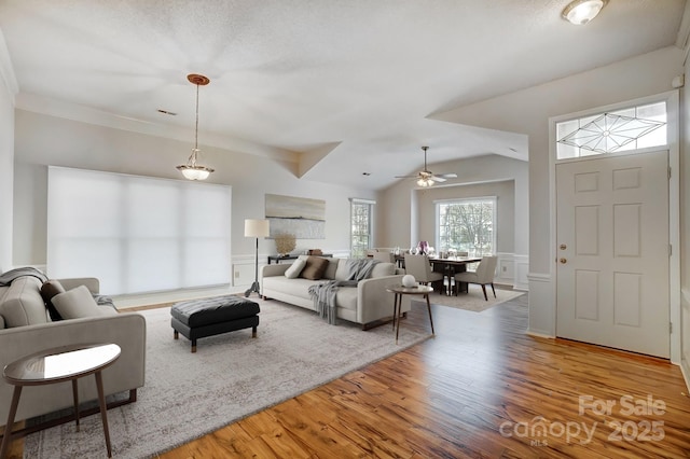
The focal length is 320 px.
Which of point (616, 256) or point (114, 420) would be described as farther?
point (616, 256)

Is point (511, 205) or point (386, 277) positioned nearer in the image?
point (386, 277)

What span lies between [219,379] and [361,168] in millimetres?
6085

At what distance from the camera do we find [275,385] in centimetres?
266

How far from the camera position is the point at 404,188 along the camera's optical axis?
30.7ft

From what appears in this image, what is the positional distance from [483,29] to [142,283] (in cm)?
583

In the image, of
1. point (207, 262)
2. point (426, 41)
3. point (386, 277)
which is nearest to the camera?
point (426, 41)

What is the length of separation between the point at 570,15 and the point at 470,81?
1.36m

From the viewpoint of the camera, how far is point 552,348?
3520 mm

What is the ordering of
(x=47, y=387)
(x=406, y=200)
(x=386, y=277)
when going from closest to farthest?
1. (x=47, y=387)
2. (x=386, y=277)
3. (x=406, y=200)

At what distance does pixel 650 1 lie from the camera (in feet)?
8.25

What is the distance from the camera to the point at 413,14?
2.65 meters

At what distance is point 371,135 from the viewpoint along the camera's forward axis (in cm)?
612

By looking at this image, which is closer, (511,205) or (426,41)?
(426,41)

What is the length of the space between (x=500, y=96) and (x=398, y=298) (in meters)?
3.07

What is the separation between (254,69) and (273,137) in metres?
2.72

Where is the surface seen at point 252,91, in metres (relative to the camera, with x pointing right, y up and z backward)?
(-1.21, 1.82, -4.19)

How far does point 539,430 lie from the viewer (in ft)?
6.77

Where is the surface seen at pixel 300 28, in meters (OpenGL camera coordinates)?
(-0.40, 1.80, -2.85)

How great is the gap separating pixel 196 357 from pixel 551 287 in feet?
13.4

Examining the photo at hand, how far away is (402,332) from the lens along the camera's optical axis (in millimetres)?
4031

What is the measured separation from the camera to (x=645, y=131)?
10.9 ft

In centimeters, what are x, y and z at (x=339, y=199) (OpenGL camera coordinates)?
(-16, 80, -857)
